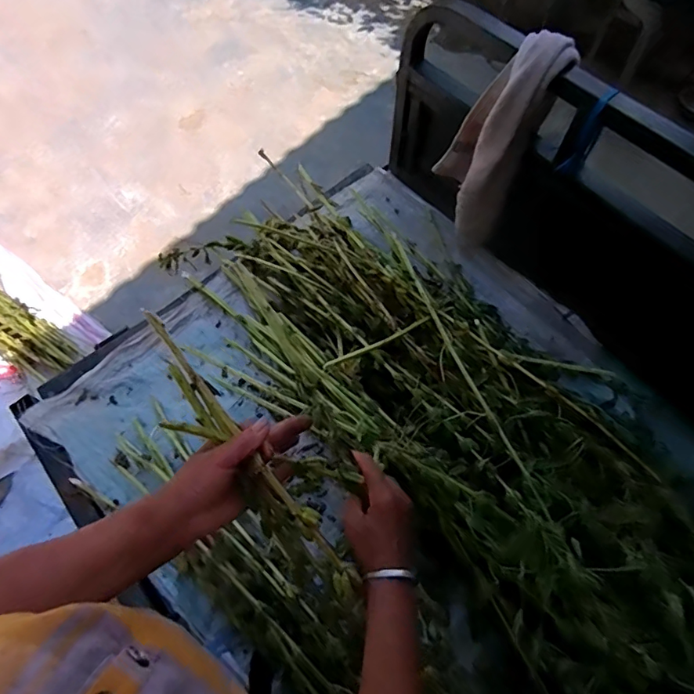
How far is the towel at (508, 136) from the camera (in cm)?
87.7
